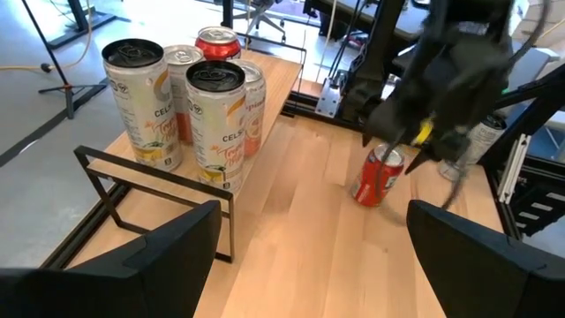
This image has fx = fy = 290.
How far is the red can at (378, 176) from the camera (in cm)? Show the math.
Physical size ~ 6.0 cm
Edge pixels: (362, 168), (393, 183)
Apparent size = sqrt((393 - 362)**2 + (183 - 168)**2) = 34 px
Depth = focal length * physical size / apparent size = 290 * 6.0 / 34 = 51.2 cm
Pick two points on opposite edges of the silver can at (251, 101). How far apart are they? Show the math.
Physical size ~ 12.0 cm
Edge pixels: (246, 61), (259, 148)
Apparent size = sqrt((259 - 246)**2 + (148 - 61)**2) = 88 px
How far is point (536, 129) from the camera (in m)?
0.593
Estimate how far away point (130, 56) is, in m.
0.270
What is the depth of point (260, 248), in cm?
47.6
